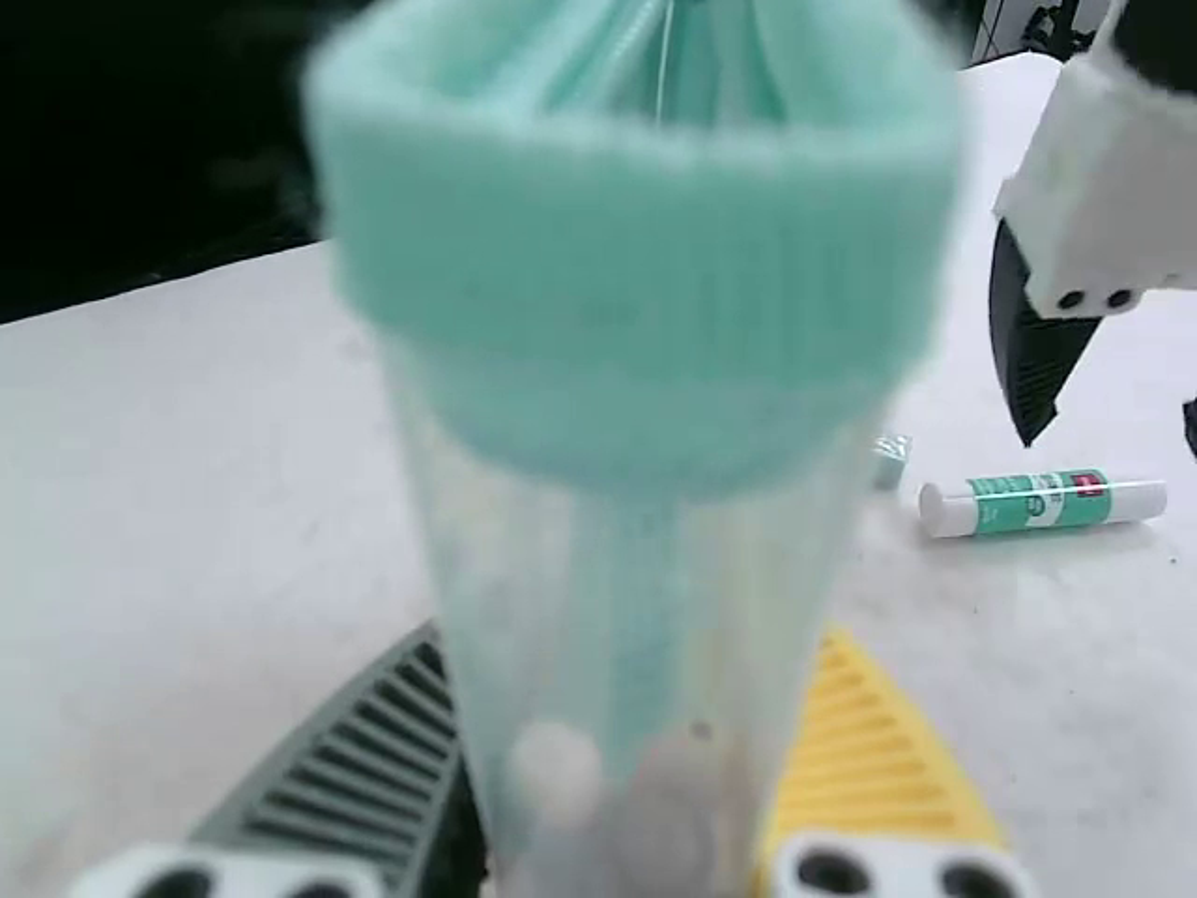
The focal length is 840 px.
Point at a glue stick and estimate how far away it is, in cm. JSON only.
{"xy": [1038, 502], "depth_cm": 28.2}
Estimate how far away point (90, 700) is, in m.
0.27
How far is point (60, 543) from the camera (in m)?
0.33
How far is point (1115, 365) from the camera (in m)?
0.35
